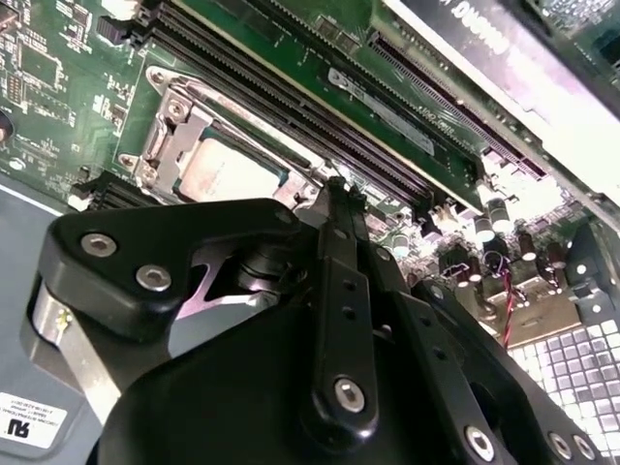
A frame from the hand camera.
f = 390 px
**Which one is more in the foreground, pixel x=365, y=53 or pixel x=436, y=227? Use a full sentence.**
The nearer to the camera, of pixel x=365, y=53 and pixel x=436, y=227, is pixel x=365, y=53.

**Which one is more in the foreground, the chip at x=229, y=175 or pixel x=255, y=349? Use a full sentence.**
The nearer to the camera, of the chip at x=229, y=175 and pixel x=255, y=349, is pixel x=255, y=349.

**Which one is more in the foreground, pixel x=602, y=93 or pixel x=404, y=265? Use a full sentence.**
The nearer to the camera, of pixel x=602, y=93 and pixel x=404, y=265, is pixel x=602, y=93.

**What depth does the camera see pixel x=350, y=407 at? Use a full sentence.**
Relative to the camera, pixel x=350, y=407 sits at a depth of 2.4 inches.

